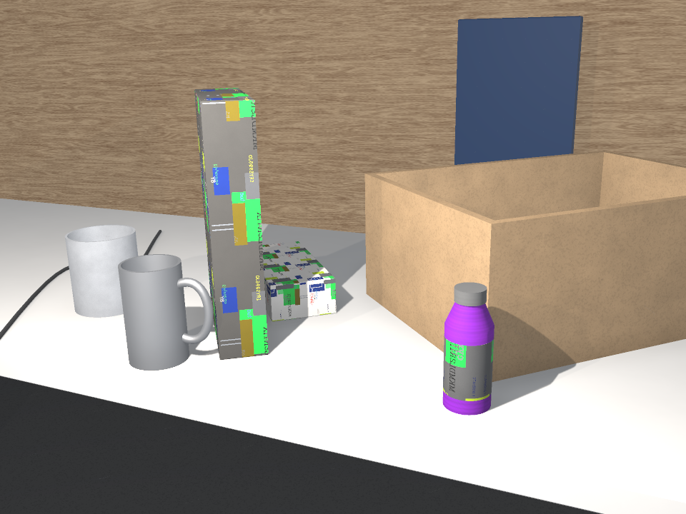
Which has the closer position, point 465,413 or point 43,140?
point 465,413

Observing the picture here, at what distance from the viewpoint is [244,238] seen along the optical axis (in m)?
0.781

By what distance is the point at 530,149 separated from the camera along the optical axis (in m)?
2.987

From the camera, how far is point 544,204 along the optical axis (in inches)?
42.43

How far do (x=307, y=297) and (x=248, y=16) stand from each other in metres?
3.195

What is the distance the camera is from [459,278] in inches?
30.27

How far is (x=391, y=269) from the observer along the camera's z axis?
92.6 cm

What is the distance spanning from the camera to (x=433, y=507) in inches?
68.43

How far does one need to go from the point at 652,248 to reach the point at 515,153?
2301 millimetres

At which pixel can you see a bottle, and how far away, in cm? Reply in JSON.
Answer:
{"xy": [468, 352], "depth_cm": 66.8}

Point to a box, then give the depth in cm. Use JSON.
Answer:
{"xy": [296, 283], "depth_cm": 91.7}

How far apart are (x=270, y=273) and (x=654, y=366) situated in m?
0.474

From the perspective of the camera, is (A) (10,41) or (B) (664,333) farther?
(A) (10,41)

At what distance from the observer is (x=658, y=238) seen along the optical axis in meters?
0.787

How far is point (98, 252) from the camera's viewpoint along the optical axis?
0.923 meters

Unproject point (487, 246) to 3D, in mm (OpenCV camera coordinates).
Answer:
(141, -10, 709)

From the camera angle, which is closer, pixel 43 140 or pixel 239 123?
pixel 239 123

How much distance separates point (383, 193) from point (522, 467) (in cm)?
41.6

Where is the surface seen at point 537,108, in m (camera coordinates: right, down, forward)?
(0.784, -0.599, 2.932)
